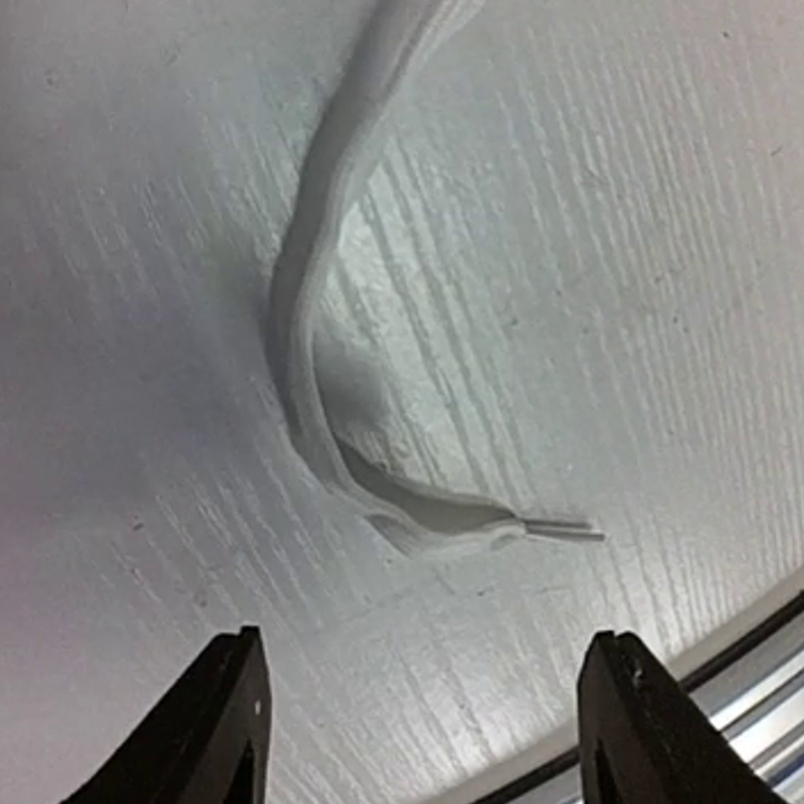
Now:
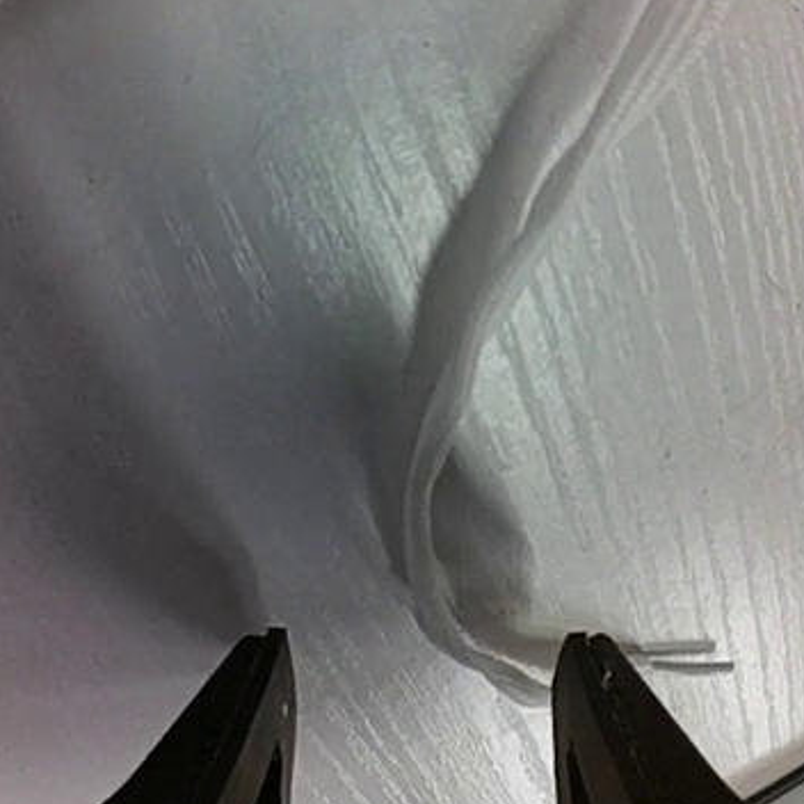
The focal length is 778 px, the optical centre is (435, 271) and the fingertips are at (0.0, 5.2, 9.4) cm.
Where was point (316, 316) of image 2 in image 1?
[218, 189]
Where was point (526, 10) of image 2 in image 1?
out of view
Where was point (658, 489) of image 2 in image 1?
[509, 354]
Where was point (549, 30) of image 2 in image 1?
out of view
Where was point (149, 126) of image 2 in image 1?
[93, 40]
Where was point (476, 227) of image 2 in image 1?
[339, 117]
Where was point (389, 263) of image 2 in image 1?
[273, 147]
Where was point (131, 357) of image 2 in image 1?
[73, 223]
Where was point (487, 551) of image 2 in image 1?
[365, 401]
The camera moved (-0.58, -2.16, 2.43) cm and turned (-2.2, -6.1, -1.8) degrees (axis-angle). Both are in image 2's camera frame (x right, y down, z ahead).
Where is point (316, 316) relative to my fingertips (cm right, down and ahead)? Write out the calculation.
Match in image 1: (218, 189)
Lens distortion: small
Corrected for the turn = (218, 189) rotated by (2.2, 6.1, 1.8) degrees = (307, 156)
Disparity in y = 156 − 316 = -160 px
Pixels from centre = 156 − 271 = -115 px
Depth = (focal length × move down − pixels from centre × move ahead) ÷ disparity = (778 × (-2.16) − (-115) × 2.43) ÷ (-160) = (-1680.48 − (-279.45)) ÷ (-160) = -1401.03 ÷ (-160) = 8.8 cm
Right of the camera = (x − centre x) × depth ÷ focal length = (316 − 435) × 8.8 ÷ 778 = -1.3 cm
Down from the camera = (y − centre y) × depth ÷ focal length = (316 − 271) × 8.8 ÷ 778 = 0.5 cm
From the fingertips = (right, down, depth) − fingertips = (-1.3, 0.5, 8.8) − (0.0, 5.2, 9.4) = (-1.3, -4.7, -0.6) cm
Between the fingers? no
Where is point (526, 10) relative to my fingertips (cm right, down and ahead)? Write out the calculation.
Match in image 1: out of view, so can't triangulate
Estimated depth ≈ 8.0 cm
Right of the camera = (x − centre x) × depth ÷ focal length = (526 − 435) × 8.0 ÷ 778 = 0.9 cm
Down from the camera = (y − centre y) × depth ÷ focal length = (10 − 271) × 8.0 ÷ 778 = -2.7 cm
From the fingertips = (right, down, depth) − fingertips = (0.9, -2.7, 8.0) − (0.0, 5.2, 9.4) = (0.9, -7.9, -1.4) cm
Between the fingers? no
